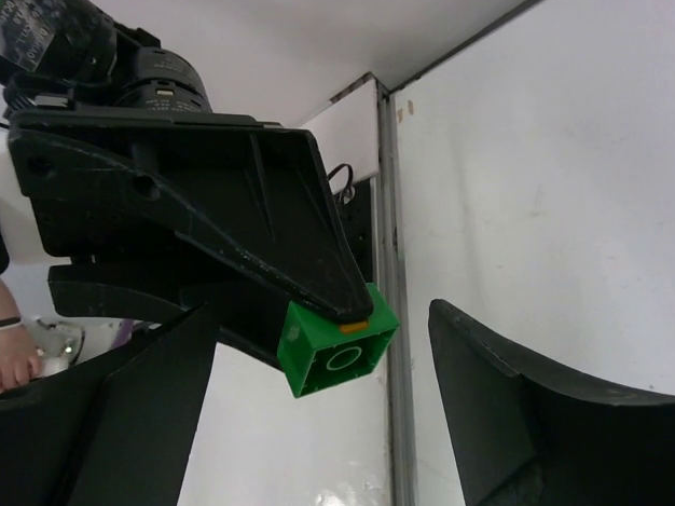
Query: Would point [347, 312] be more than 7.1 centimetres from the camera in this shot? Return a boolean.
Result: True
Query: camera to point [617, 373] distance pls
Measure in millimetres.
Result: It's 338 millimetres away.
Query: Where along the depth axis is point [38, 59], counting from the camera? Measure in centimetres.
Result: 18.6 centimetres from the camera.
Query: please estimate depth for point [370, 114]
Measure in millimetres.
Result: Point [370, 114] sits about 678 millimetres away.
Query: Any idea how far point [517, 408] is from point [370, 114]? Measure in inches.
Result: Best guess: 25.6 inches.
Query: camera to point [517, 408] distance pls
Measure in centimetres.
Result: 7.6 centimetres.
